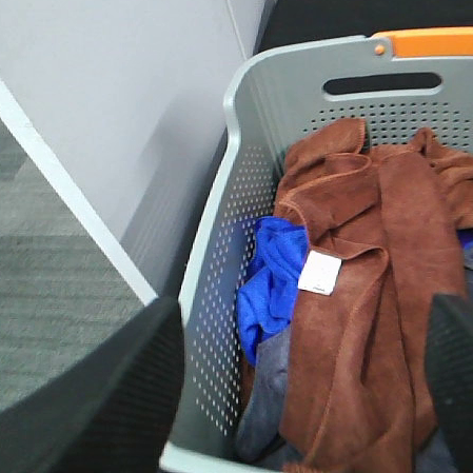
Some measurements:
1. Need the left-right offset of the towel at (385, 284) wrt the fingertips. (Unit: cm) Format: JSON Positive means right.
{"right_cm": 6.7}
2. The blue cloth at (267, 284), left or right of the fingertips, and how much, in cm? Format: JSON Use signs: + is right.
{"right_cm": -2.7}
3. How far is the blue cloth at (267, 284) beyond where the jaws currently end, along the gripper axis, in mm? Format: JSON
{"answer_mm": 293}
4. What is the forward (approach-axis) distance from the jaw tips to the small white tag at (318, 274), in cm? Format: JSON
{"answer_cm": 25.5}
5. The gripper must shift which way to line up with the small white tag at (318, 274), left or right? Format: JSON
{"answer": "right"}
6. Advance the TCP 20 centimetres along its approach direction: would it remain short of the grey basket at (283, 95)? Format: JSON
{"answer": true}
